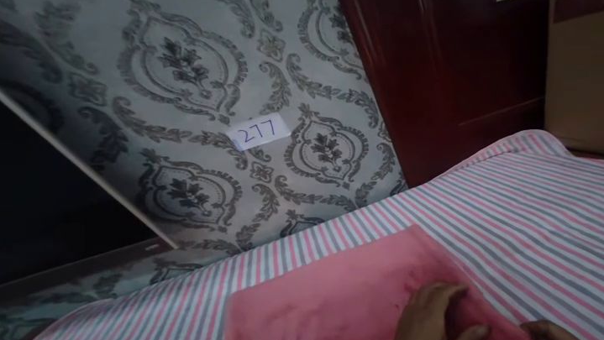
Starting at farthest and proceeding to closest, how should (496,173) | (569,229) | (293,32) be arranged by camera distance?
(496,173), (293,32), (569,229)

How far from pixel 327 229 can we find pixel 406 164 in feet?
1.09

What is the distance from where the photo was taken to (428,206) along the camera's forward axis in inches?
24.38

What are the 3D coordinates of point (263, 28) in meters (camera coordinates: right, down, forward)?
(-0.070, -0.367, 0.577)

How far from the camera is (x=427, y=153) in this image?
2.450 ft

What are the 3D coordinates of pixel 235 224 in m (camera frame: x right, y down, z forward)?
(-0.168, 0.190, 0.749)

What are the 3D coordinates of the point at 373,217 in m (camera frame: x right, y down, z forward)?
(0.179, 0.157, 0.655)

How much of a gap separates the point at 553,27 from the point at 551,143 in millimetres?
389

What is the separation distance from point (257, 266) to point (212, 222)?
19.0cm

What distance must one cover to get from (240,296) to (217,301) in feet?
0.51

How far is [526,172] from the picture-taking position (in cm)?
59.7

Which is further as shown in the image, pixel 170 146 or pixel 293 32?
pixel 170 146

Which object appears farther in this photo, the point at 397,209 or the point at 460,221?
the point at 397,209

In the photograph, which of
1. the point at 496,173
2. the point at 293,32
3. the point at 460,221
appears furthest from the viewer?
the point at 496,173

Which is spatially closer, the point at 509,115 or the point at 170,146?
the point at 170,146

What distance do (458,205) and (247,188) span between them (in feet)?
1.70

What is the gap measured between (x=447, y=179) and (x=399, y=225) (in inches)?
10.64

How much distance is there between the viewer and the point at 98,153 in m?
0.67

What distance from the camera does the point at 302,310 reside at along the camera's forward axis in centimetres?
39.2

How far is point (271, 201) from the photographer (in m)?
0.74

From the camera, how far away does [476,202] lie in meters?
0.56

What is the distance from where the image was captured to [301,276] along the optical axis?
452 mm

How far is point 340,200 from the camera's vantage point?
29.78 inches
